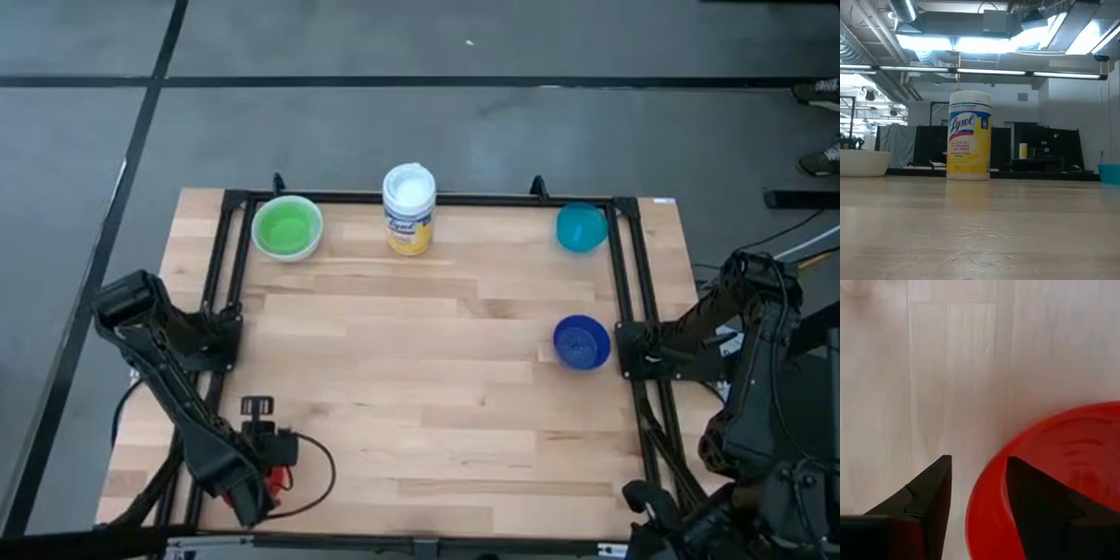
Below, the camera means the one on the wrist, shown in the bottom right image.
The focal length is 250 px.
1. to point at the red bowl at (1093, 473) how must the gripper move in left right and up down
0.069 m right, 0.021 m down
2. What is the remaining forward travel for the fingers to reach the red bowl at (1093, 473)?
0.028 m
